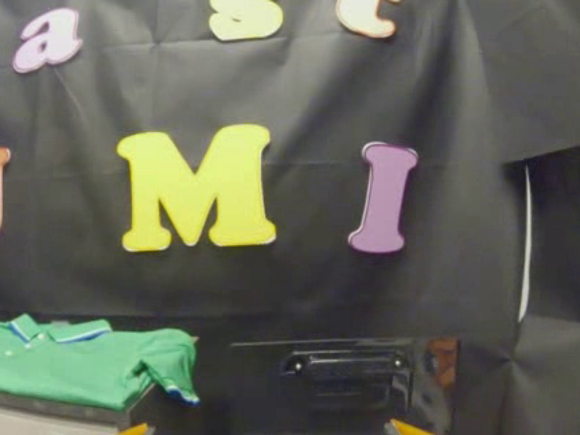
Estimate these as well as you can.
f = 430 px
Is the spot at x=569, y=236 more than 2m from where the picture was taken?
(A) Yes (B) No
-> B
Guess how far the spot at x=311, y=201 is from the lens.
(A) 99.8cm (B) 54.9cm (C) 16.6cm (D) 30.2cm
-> A
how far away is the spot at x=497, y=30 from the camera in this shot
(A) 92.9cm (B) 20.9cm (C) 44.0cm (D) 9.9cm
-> A
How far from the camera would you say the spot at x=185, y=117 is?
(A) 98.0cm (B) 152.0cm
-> A
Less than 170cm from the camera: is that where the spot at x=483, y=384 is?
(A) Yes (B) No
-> A
